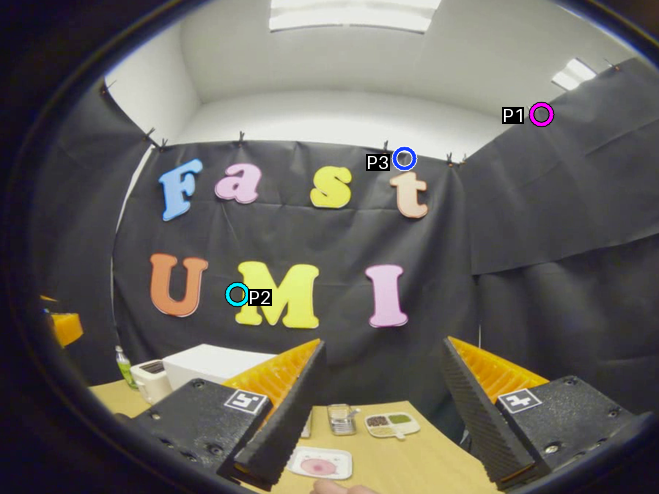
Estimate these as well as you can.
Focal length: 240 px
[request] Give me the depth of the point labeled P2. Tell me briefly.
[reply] Close to 0.931 m.
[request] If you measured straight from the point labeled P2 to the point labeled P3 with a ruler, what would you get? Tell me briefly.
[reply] Estimated: 1.136 m.
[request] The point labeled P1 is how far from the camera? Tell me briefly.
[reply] Roughly 0.536 m.
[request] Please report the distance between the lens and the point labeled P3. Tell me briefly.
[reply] Maybe 1.169 m.
